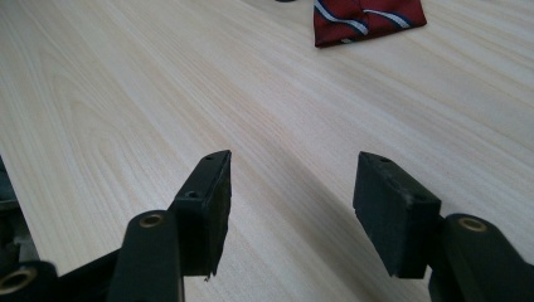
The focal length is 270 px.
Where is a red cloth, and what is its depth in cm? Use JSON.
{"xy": [349, 20], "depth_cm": 16.4}
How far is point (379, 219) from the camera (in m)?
0.083
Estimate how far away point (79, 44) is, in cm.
23.5
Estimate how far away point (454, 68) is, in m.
0.144
